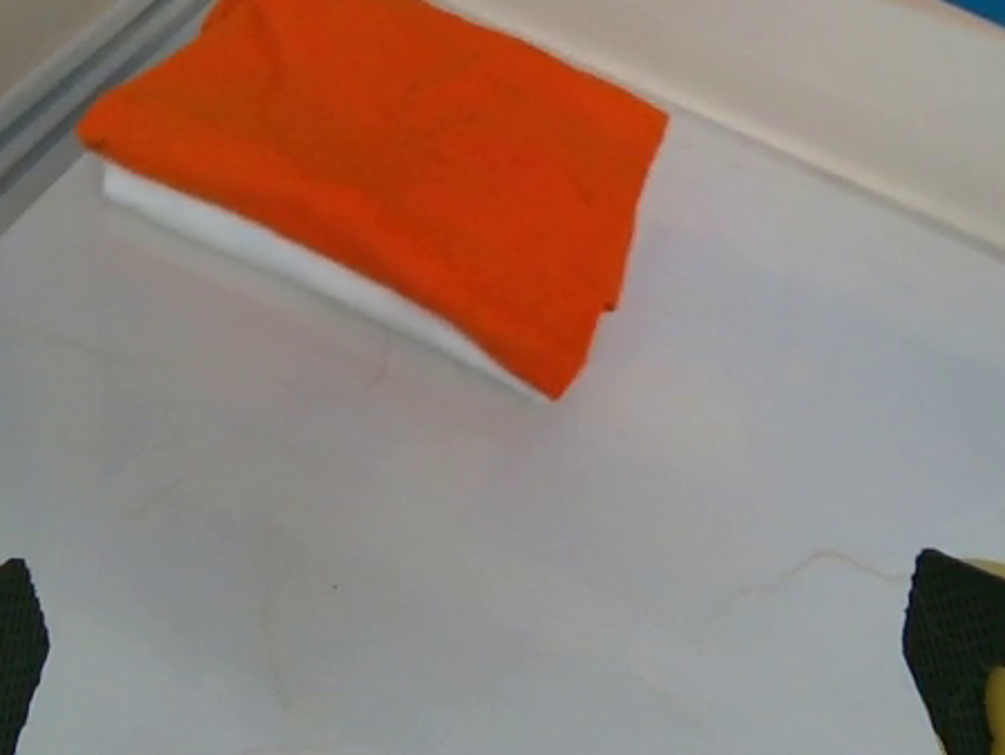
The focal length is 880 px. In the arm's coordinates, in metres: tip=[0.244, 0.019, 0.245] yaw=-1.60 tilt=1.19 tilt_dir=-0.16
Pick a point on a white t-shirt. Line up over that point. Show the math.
White t-shirt: pixel (269, 249)
Going straight down, the gripper lands: below the image
Offset right in the image ≈ -0.026 m
Offset up in the image ≈ 0.240 m
Image right, in the arm's axes = (cos(yaw), sin(yaw)) = (cos(-1.60), sin(-1.60)) = (-0.029, -1.000)
Image up, in the arm's axes = (-sin(yaw), cos(yaw)) = (1.000, -0.029)
Move = offset right · image right + offset up · image up = -0.026 · (-0.029, -1.000) + 0.240 · (1.000, -0.029) = (0.241, 0.019) m
New position = tip + move = (0.244, 0.019) + (0.241, 0.019) = (0.485, 0.038) m
Distance to move = √(0.241² + 0.019²) = 0.242 m
Lined up before the move (within 0.02 m)? 0.242 ≥ 0.02, so no
